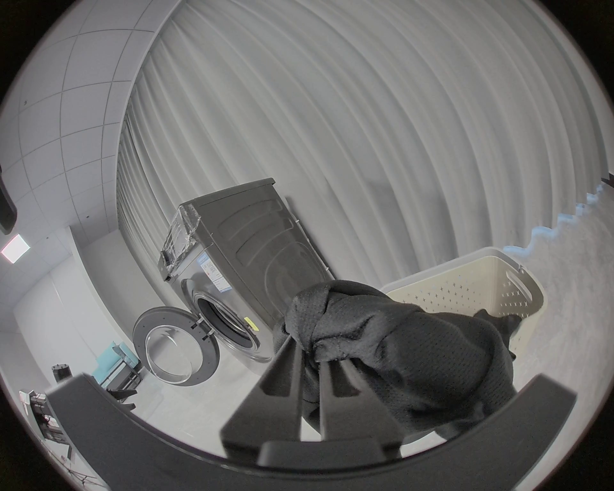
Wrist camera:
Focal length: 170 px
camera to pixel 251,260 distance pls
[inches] I'd say 17.5 in.
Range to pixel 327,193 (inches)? Its depth is about 31.3 in.
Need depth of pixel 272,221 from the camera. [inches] 22.6 in, roughly.
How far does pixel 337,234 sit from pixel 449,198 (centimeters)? Approximately 55.3 cm.
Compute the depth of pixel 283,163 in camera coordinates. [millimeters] It's about 766 mm away.
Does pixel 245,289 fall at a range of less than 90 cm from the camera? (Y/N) Y.
